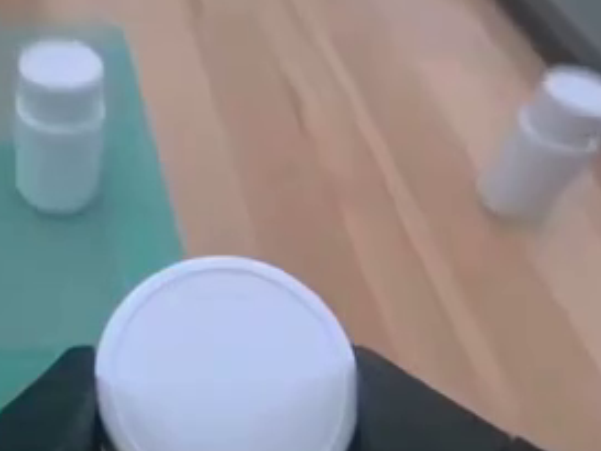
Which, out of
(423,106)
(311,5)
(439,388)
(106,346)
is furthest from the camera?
(311,5)

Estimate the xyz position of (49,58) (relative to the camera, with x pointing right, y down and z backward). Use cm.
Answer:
(-10.6, -7.2, -29.4)

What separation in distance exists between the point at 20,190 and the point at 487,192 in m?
0.246

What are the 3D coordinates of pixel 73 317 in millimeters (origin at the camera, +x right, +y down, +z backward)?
(-96, 39, -288)

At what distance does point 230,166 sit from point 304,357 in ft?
0.959

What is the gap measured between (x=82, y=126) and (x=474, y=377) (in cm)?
20.2

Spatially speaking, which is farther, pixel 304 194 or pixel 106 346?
pixel 304 194

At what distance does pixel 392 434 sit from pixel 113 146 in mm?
301

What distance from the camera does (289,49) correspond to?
47.8cm

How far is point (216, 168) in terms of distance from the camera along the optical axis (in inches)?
14.95

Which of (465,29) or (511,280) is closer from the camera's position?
(511,280)

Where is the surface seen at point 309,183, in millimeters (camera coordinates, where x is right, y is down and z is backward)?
(2, -22, -390)

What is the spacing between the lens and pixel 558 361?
34.7 centimetres

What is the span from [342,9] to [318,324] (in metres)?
0.460

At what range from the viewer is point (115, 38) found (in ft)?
1.073

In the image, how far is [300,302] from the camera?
10.4 cm

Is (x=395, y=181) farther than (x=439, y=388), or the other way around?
(x=395, y=181)

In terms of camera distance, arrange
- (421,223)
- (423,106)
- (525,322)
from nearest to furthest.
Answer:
(525,322)
(421,223)
(423,106)

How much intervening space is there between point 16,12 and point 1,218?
184mm

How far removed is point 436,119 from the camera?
1.511ft

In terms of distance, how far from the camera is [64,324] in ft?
0.934

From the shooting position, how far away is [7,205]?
322mm

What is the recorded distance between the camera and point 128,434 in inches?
3.38
